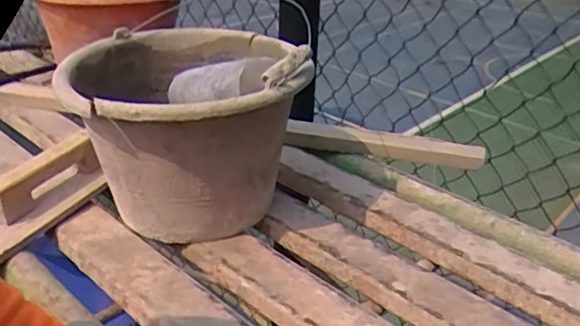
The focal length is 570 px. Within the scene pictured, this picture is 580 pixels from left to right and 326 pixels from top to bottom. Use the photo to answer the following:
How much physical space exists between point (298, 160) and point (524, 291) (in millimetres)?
381

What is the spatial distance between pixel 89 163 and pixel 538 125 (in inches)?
28.35

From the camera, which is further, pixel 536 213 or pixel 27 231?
pixel 536 213

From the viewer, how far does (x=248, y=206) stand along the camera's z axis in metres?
0.679

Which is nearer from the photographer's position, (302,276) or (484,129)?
(302,276)

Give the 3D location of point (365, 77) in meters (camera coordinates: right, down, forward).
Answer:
(0.170, -0.192, 1.273)

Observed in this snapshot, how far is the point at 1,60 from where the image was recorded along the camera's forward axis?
3.960ft

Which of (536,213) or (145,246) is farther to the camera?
(536,213)

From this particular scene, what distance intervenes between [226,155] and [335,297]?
0.190m

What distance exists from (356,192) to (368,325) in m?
0.264

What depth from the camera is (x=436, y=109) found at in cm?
114.6

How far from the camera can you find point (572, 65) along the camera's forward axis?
787mm

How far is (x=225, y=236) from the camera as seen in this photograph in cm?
68.4

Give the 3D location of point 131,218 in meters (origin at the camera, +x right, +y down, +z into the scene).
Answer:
(-0.185, 0.065, 0.663)

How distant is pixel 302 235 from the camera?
692 mm

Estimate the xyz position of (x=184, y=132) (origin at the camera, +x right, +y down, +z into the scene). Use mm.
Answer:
(-107, -31, 572)

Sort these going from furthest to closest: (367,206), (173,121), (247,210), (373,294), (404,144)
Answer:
(404,144)
(367,206)
(247,210)
(373,294)
(173,121)

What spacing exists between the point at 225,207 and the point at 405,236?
231 millimetres

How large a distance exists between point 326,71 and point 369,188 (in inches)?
23.19

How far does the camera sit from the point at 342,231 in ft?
2.290

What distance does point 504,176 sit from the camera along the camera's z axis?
1.009m

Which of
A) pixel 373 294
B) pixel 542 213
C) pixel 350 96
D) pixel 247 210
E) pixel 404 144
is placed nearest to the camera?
pixel 373 294

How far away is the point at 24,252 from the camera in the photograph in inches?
25.74
